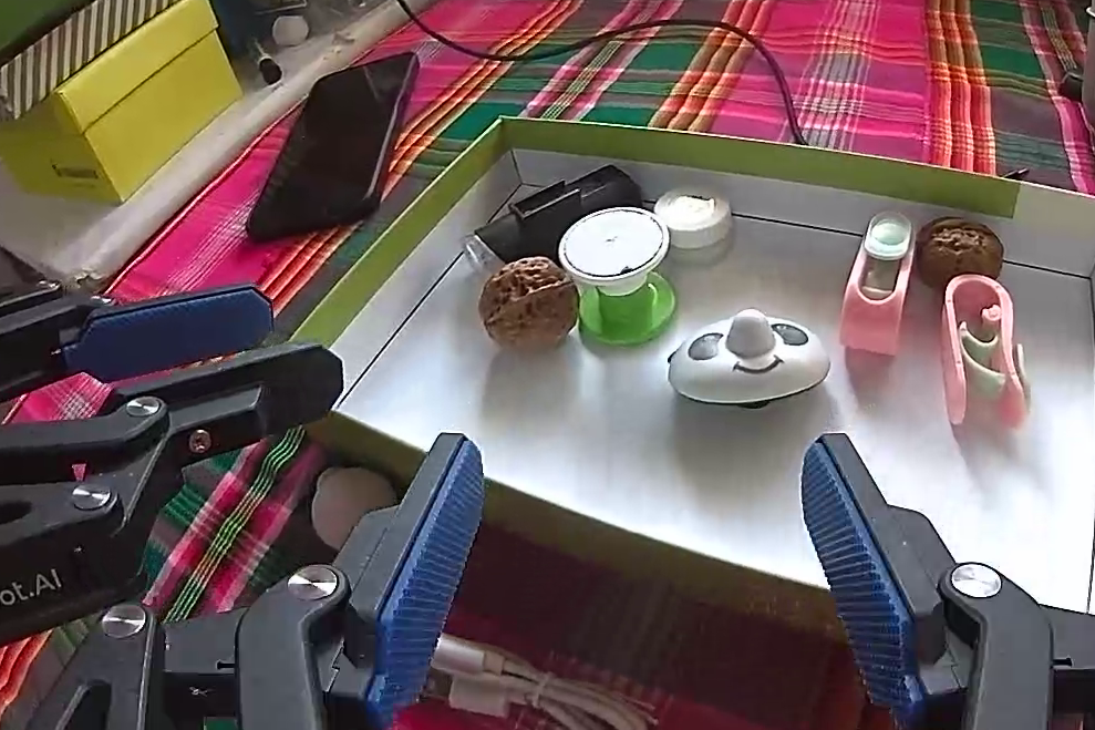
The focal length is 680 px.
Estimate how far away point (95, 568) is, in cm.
7.1
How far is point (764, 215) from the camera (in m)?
0.251
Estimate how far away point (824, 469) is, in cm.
10.6
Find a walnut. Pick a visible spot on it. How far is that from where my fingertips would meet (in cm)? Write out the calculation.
Where the fingertips would meet: pixel (640, 464), depth ≈ 12.9 cm
Walnut: pixel (527, 306), depth ≈ 20.9 cm
Ahead = object depth - fingertip depth = 20.9 - 12.9 = 8.0 cm
Right of the fingertips ≈ -3.4 cm
Down from the fingertips ≈ -2.7 cm
Distance = sqrt(ahead^2 + right^2 + down^2) = sqrt(8.0^2 + (-3.4)^2 + (-2.7)^2) = 9.1 cm
